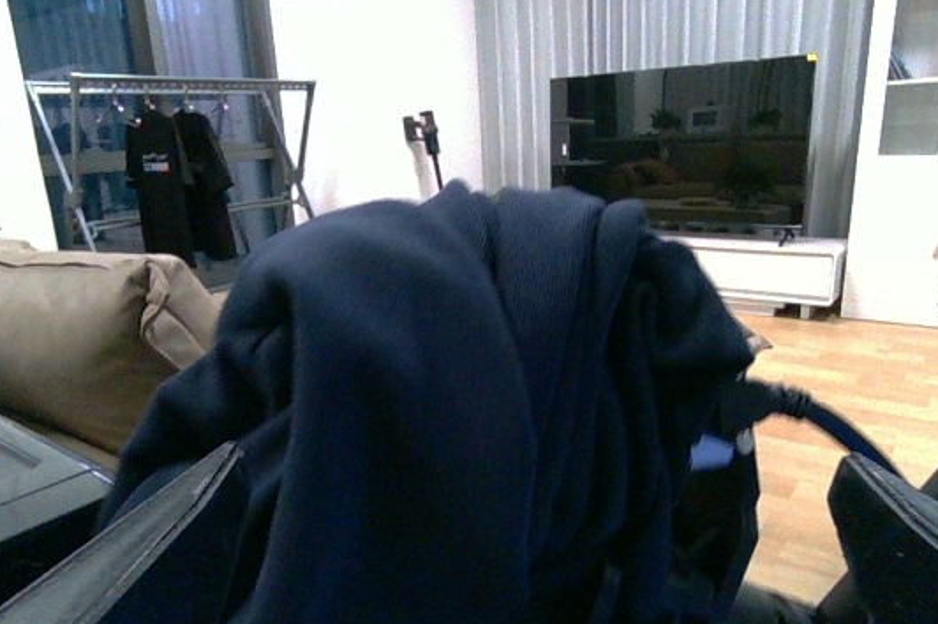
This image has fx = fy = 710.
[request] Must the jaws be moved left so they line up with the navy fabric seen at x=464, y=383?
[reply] yes
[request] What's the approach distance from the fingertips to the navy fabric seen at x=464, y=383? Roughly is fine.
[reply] approx. 0.03 m
